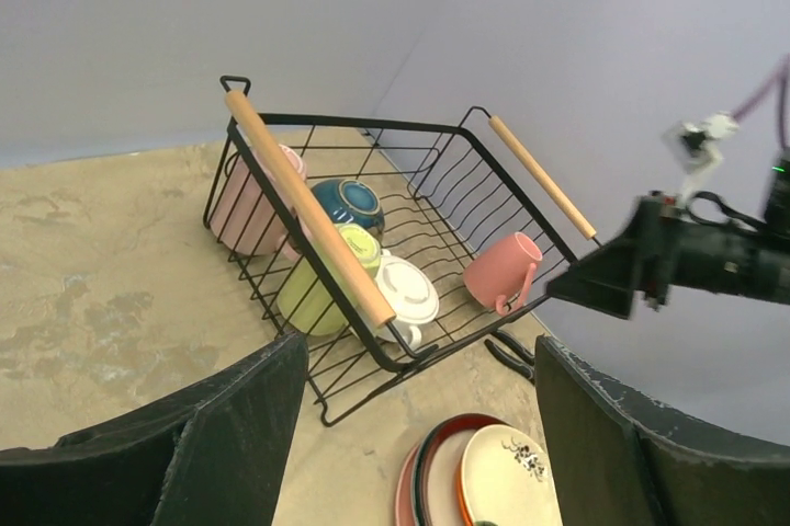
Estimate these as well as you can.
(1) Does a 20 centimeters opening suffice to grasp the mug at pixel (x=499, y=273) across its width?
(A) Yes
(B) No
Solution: A
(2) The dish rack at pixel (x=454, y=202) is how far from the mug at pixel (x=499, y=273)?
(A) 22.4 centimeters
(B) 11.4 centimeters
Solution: A
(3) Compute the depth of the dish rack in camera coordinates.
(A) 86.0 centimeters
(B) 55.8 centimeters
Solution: A
